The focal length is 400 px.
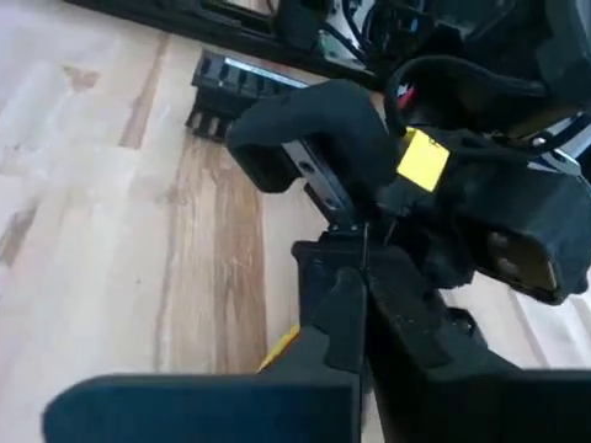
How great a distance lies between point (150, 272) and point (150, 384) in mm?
223

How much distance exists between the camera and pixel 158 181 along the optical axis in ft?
0.966

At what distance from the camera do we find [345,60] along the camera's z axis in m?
0.476

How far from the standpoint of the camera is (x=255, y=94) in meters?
0.318

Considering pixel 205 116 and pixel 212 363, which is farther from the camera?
pixel 205 116

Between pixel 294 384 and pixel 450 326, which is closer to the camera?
pixel 294 384

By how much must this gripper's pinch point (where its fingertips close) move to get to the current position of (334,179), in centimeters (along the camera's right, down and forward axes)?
(-0.4, -3.6, 5.5)

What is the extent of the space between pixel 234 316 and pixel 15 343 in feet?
0.346

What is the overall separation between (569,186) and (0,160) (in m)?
0.316

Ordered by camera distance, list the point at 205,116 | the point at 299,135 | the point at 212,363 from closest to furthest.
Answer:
the point at 299,135
the point at 212,363
the point at 205,116

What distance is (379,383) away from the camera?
85 millimetres

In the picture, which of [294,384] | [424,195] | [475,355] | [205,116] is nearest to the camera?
[294,384]

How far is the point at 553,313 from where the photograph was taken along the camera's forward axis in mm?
334

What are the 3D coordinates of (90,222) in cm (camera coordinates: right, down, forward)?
(-12.5, 0.0, 25.5)

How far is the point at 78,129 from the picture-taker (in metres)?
0.303

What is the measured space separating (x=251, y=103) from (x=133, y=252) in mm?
160

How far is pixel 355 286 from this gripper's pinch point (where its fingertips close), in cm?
1.8

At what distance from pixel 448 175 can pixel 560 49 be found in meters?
0.064

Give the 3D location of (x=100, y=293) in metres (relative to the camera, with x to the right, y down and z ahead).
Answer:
(-0.107, 0.040, 0.227)

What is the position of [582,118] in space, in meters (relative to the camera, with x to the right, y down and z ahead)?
(0.125, -0.045, 0.161)

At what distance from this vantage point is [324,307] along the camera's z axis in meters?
0.080

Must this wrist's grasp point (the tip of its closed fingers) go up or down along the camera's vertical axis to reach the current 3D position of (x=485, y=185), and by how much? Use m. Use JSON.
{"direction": "up", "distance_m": 0.035}

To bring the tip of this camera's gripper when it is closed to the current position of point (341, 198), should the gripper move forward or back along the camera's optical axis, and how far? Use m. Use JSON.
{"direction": "forward", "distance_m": 0.060}

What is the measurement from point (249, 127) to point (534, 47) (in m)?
0.121

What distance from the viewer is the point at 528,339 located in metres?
0.303

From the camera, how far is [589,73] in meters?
0.136
